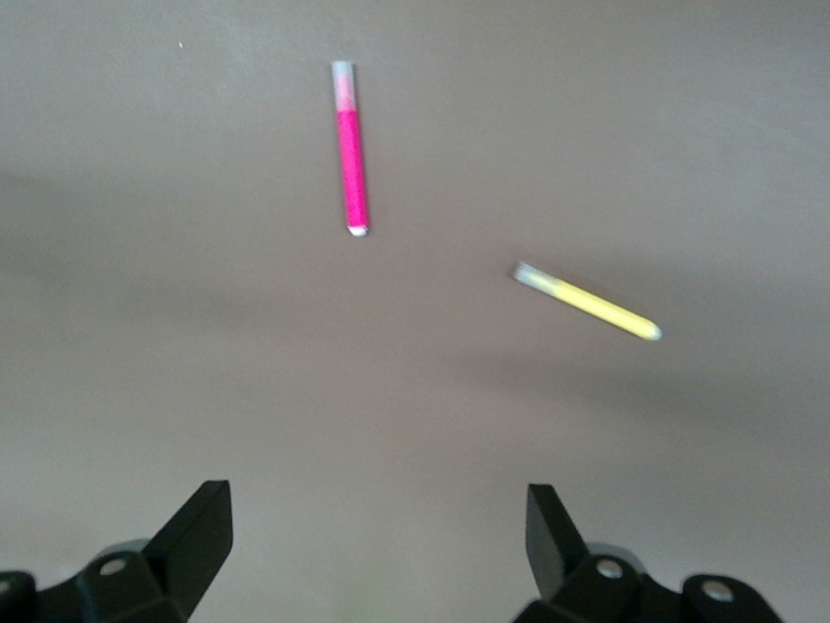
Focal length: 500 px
Input: Vertical offset of the yellow pen located at 528,275 w.r.t. gripper axis, tool frame. (in cm)
Output: 6.1 centimetres up
Input: Is the yellow pen located at 528,275 beyond where the jaws end up after a 10 centimetres advance along their pointing direction? True or false?
Output: true
Input: How should the jaws travel relative to themselves to get to the magenta pen located at 341,70, in cm?
Output: 4.6 centimetres left / 21.9 centimetres up / 24.7 centimetres forward
